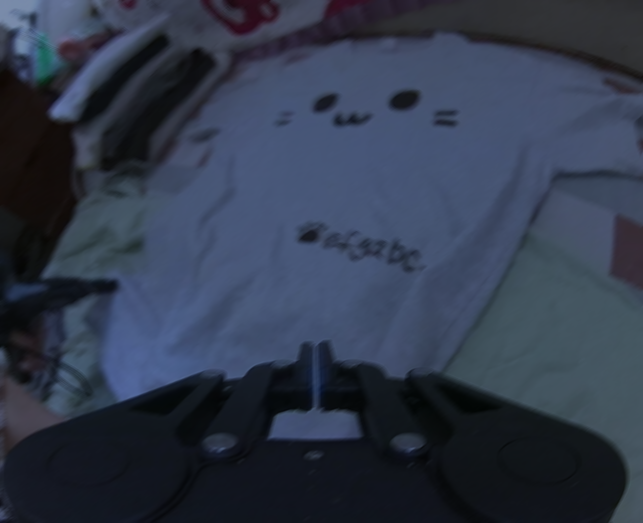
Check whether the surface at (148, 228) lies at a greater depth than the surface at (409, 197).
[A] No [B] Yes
B

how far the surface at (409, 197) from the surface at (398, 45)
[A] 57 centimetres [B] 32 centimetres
B

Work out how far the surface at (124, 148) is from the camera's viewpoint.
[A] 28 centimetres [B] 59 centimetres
B

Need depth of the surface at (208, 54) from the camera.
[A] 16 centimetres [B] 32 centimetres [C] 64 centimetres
C

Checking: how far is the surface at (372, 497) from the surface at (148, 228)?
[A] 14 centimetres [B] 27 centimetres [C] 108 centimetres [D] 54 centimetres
D

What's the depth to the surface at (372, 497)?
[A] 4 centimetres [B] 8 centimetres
A

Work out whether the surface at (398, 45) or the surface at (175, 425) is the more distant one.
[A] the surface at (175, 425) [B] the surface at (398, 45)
B

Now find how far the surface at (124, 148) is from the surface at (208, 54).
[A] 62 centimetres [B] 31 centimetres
B

